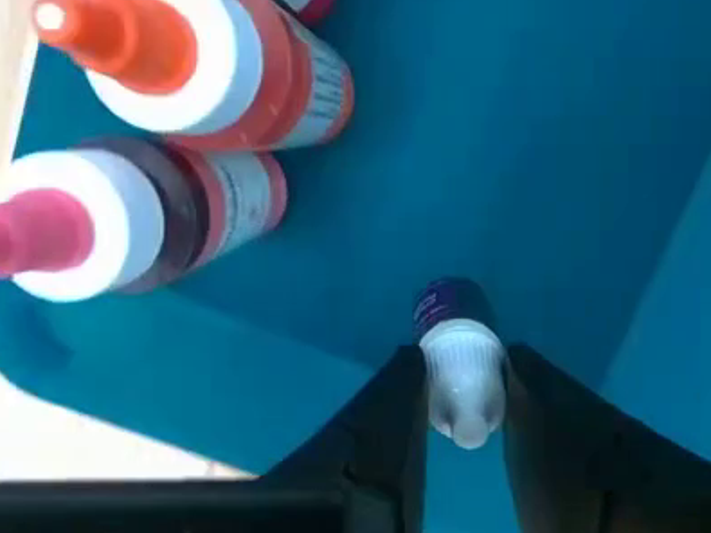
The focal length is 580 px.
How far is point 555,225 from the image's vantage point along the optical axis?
18.8 centimetres

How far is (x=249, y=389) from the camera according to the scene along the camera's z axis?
0.574 feet

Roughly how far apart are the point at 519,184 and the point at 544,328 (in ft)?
0.16

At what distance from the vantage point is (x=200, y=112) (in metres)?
0.10

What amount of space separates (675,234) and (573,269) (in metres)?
0.04

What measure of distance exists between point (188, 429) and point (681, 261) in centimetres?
15.8

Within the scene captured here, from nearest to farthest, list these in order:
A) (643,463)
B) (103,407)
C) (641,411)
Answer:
(643,463)
(103,407)
(641,411)

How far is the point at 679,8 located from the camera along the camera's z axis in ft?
0.56

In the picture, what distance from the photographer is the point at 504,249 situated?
192 mm

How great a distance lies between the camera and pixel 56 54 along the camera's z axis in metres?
0.13

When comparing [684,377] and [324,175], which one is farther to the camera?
[324,175]

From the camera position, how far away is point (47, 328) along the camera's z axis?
0.16 metres

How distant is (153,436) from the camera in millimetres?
149

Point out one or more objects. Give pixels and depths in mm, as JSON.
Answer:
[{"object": "pink-tipped bottle", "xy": [89, 229], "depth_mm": 103}, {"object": "tiny food coloring bottle", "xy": [454, 343], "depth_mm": 102}]

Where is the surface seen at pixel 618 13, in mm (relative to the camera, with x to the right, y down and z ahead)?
(81, -78, 172)

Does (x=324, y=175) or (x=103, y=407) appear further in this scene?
(x=324, y=175)

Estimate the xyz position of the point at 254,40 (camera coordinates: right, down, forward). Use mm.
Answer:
(-17, -39, 103)

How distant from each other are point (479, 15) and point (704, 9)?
0.227ft
